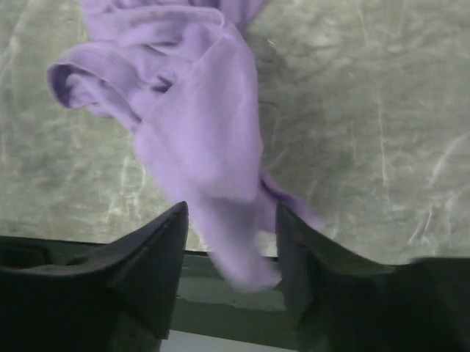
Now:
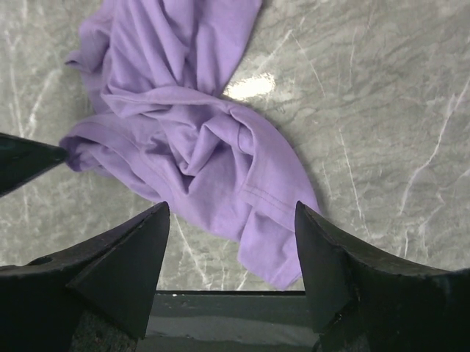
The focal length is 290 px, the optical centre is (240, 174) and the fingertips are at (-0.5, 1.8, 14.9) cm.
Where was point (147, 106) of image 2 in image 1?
[154, 34]
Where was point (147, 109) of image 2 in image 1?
[154, 39]
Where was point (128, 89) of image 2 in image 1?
[133, 9]
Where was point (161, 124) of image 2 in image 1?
[170, 60]
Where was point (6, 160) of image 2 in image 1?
out of view
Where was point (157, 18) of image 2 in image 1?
out of view
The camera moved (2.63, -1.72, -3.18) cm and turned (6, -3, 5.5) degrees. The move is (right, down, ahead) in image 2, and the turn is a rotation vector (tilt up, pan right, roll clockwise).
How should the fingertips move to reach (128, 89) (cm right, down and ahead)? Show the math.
Match in image 1: (133, 9)
Lens distortion: small
Without the rotation = (133, 9) rotated by (-6, 3, -5.5) degrees = (142, 59)
Disparity in y = 59 - 89 = -30 px
Pixels from centre = 59 - 174 = -115 px
Depth = (focal length * move down - pixels from centre * move ahead) / disparity = (290 * (-1.72) - (-115) * (-3.18)) / (-30) = (-498.8 - 365.7) / (-30) = -864.5 / (-30) = 28.8 cm
Right of the camera = (x - centre x) * depth / focal length = (128 - 240) * 28.8 / 290 = -11.1 cm
Down from the camera = (y - centre y) * depth / focal length = (89 - 174) * 28.8 / 290 = -8.4 cm
Offset = (right, down, depth) - fingertips = (-11.1, -8.4, 28.8) - (-0.5, 1.8, 14.9) = (-10.6, -10.2, 13.9) cm
Between the fingers? no
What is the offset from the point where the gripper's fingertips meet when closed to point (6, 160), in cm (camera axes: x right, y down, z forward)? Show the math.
Match in image 1: out of view, so can't triangulate
Depth: about 25.7 cm
Right of the camera: about -21.1 cm
Down from the camera: about -1.2 cm
Offset = (right, down, depth) - fingertips = (-21.1, -1.2, 25.7) - (-0.5, 1.8, 14.9) = (-20.6, -3.0, 10.8) cm
Between the fingers? no
